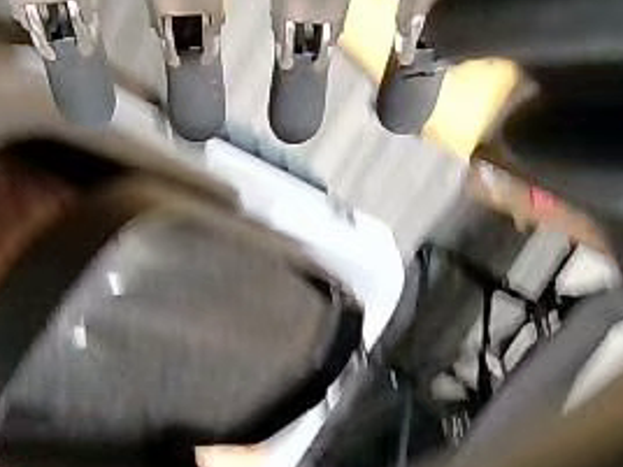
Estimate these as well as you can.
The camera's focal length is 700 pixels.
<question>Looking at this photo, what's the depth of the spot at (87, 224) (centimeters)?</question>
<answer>26.0 centimeters, roughly.</answer>
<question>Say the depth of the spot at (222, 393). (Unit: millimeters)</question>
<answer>Around 385 millimeters.</answer>
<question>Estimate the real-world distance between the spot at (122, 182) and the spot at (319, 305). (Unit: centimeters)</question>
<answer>They're about 19.3 centimeters apart.</answer>
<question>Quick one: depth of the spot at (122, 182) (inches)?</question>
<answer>It's roughly 11.2 inches from the lens.</answer>
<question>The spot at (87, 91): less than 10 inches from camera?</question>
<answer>Yes</answer>
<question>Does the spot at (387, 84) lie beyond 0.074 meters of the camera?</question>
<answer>Yes</answer>
